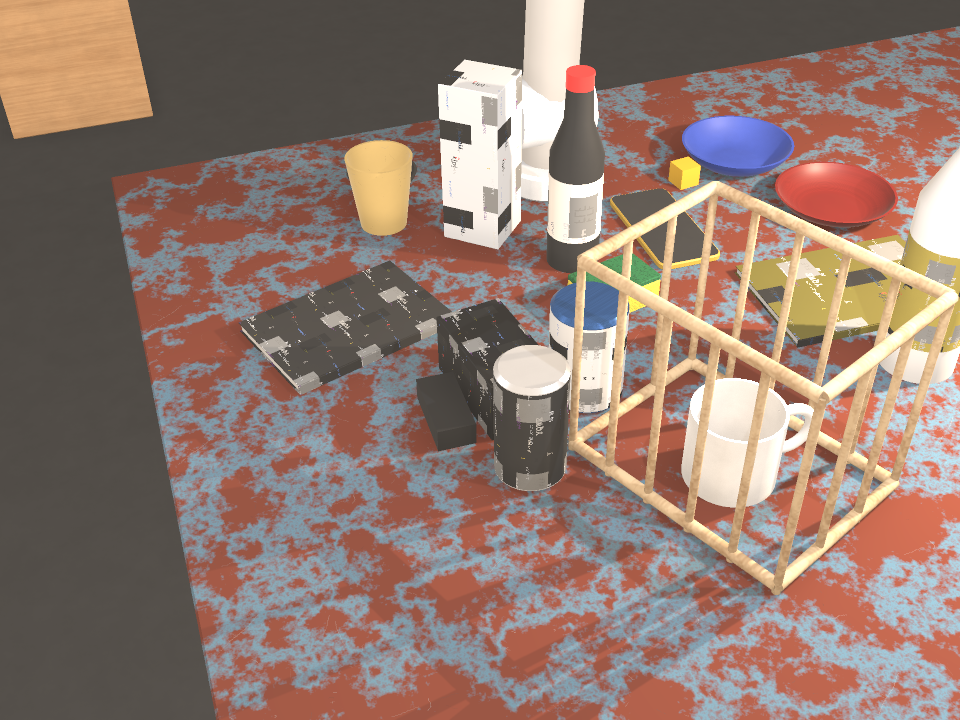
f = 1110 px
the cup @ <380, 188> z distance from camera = 1.3 m
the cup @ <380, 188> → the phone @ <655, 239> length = 0.3 m
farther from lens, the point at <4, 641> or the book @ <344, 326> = the point at <4, 641>
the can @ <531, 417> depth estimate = 0.9 m
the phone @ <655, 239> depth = 1.3 m
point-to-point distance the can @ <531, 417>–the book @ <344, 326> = 0.3 m
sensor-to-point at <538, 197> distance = 1.4 m
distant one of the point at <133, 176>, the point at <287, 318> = the point at <133, 176>
